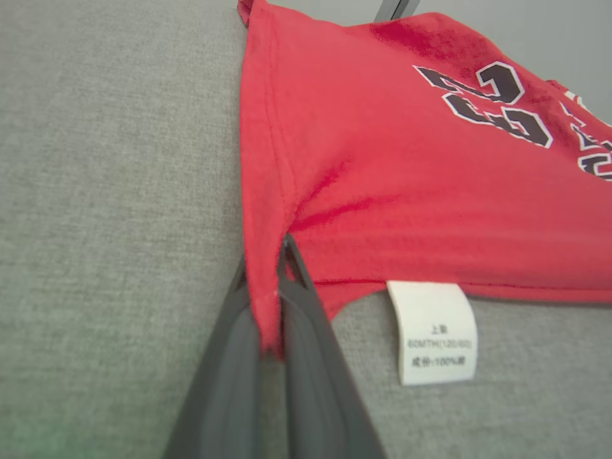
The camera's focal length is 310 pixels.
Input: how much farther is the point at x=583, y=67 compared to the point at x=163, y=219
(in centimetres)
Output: 55.2 cm.
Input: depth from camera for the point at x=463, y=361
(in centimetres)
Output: 10.1 cm.
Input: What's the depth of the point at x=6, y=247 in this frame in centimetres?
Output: 7.9 cm.
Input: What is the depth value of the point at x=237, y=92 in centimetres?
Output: 15.4 cm.
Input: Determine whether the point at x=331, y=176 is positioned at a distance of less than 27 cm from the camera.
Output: Yes.
